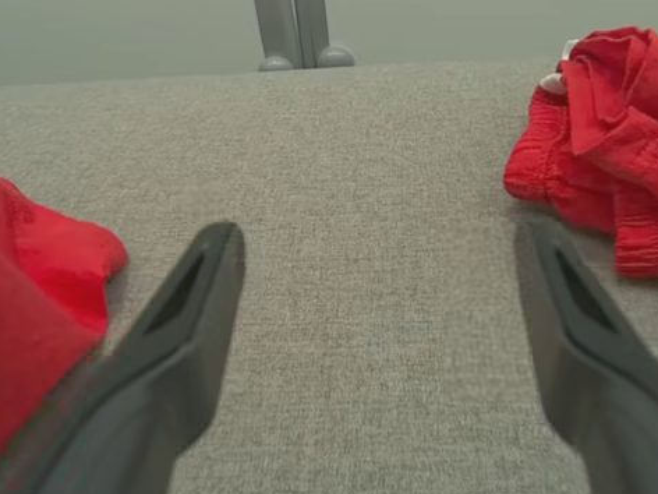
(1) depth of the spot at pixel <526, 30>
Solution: That's 0.650 m.
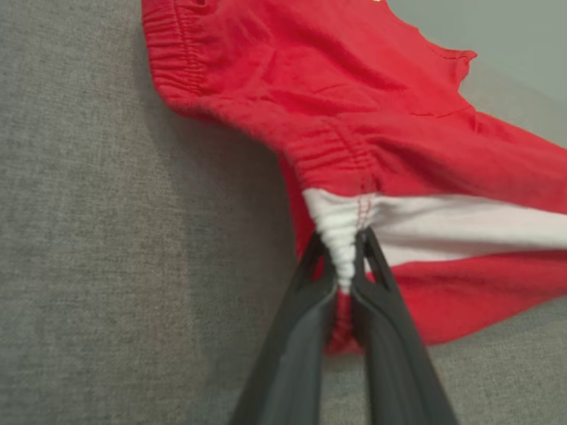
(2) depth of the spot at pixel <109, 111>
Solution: That's 0.145 m.
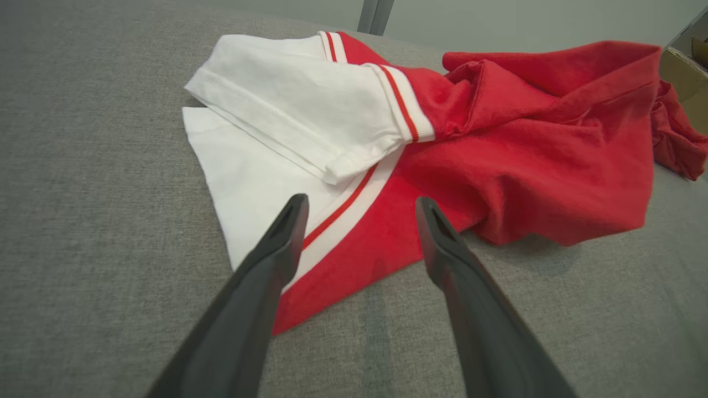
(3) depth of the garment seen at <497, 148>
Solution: That's 0.146 m.
